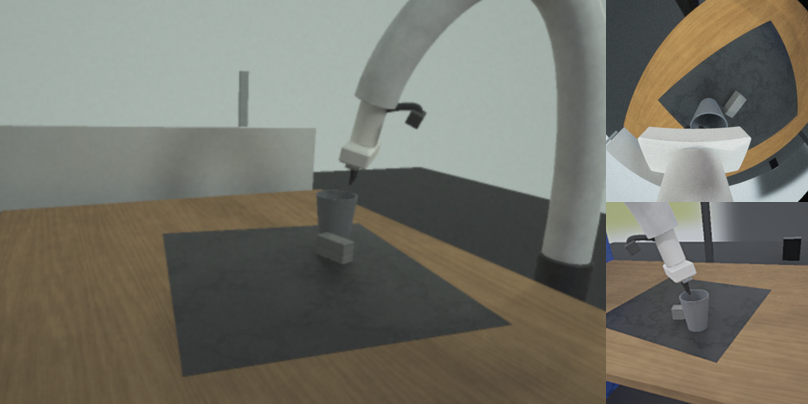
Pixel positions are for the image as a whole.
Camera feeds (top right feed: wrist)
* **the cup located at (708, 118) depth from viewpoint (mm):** 261
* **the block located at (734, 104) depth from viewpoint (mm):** 225
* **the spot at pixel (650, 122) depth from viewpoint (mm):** 304
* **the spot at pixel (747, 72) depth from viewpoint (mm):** 228
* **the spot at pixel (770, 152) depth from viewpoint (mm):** 398
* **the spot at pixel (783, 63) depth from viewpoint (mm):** 207
